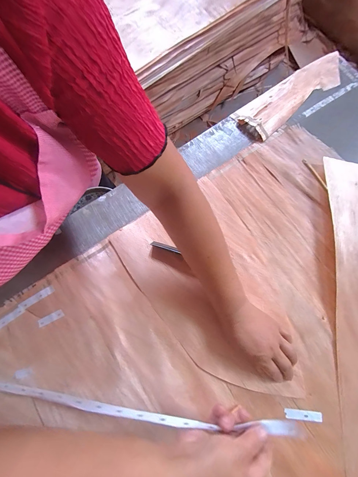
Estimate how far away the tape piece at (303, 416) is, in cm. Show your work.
Endpoints: (284, 413), (322, 418)
Actual span ≈ 5.9 cm
Span in pixels = √((322 - 284)² + (418 - 413)²) = 38 px
Focal length ≈ 210 px
Depth = focal length × actual span / span in pixels = 210 × 5.9 / 38 = 32.6 cm
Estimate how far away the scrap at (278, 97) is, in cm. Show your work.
Endpoints: (239, 129), (339, 62)
Actual span ≈ 26.6 cm
Span in pixels = √((339 - 239)² + (129 - 62)²) = 120 px
Depth = focal length × actual span / span in pixels = 210 × 26.6 / 120 = 46.5 cm
